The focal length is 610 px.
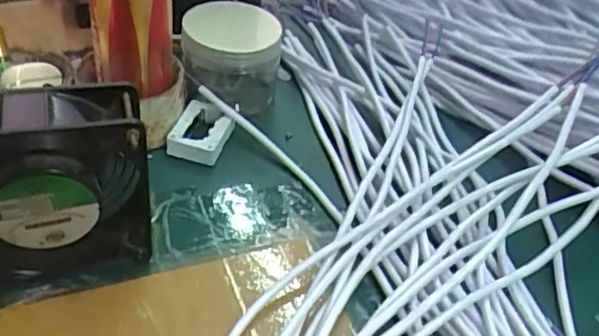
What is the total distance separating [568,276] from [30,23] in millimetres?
496

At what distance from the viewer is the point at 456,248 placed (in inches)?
16.18

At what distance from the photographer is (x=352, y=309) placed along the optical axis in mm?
392

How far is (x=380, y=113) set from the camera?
0.532m

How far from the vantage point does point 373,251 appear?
41.0 centimetres

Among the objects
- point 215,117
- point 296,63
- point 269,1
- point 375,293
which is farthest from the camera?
point 269,1

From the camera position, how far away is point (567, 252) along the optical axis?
41.6cm

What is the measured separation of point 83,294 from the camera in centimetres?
38.1

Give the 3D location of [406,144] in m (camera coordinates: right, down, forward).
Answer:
(0.084, -0.018, 0.485)

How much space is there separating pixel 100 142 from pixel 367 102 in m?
0.266

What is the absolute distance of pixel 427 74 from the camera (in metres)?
0.547

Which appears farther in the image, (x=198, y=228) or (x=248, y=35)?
(x=248, y=35)

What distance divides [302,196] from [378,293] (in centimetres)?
9.7

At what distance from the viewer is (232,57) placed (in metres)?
0.482

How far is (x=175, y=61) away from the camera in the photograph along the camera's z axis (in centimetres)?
50.3

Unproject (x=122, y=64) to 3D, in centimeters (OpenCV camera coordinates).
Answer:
(-12.9, -7.5, 44.9)

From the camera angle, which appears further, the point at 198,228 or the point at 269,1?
the point at 269,1

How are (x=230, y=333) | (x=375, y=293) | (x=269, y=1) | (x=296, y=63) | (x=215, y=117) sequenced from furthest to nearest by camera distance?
(x=269, y=1), (x=296, y=63), (x=215, y=117), (x=375, y=293), (x=230, y=333)

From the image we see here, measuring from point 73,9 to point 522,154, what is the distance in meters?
0.394

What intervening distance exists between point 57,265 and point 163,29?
0.209 metres

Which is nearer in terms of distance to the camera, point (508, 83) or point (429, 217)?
point (429, 217)

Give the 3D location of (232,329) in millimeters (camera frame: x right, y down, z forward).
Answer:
(-40, 98, 372)

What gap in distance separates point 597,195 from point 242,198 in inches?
9.97
